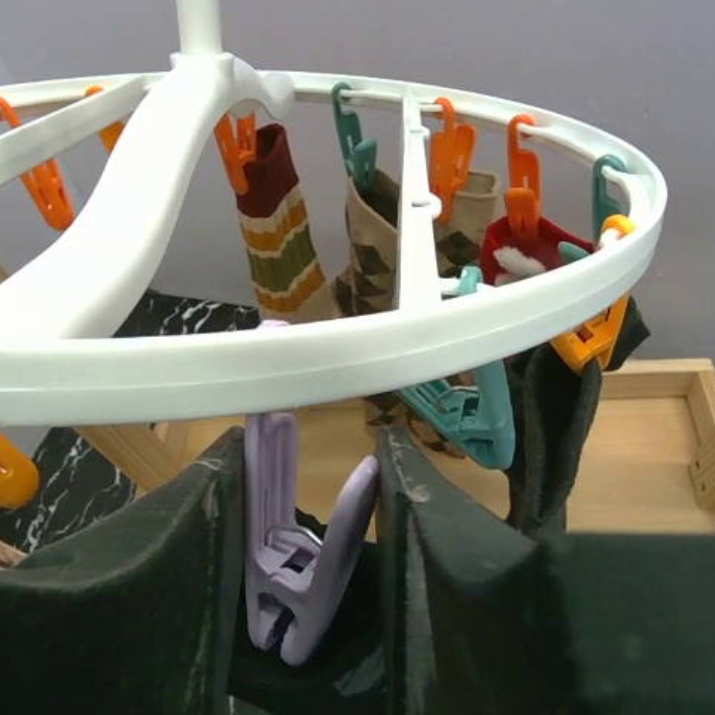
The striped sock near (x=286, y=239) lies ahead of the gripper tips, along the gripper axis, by 11.1 in.
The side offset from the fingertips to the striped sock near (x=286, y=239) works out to 1.2 in to the left.
